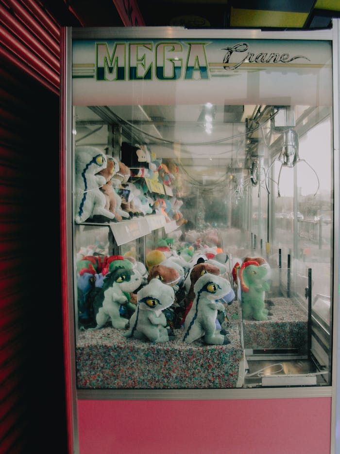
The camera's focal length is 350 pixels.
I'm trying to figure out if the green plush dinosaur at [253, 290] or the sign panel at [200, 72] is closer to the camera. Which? Looks like the sign panel.
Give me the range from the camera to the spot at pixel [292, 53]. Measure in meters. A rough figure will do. Somewhere near 1.05 meters.
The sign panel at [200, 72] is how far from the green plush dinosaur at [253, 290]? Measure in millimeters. Looks like 737 millimeters.
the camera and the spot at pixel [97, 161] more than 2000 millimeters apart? No.
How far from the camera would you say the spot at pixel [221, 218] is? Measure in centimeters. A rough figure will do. I'd say 124 centimeters.
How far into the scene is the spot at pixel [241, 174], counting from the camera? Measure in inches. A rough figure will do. Roughly 51 inches.
